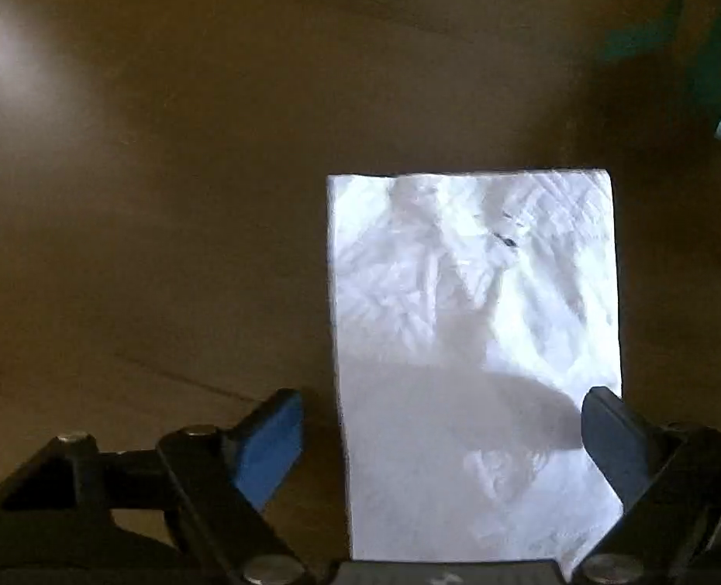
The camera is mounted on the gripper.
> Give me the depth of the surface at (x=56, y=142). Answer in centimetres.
21.3 cm.
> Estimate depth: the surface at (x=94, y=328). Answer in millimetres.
201 mm.
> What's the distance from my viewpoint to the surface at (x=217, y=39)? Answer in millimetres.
213 mm.
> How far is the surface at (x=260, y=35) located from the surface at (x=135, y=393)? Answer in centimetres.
14.2 cm.
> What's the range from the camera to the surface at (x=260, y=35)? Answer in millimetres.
211 mm.
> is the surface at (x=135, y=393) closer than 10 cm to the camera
No.
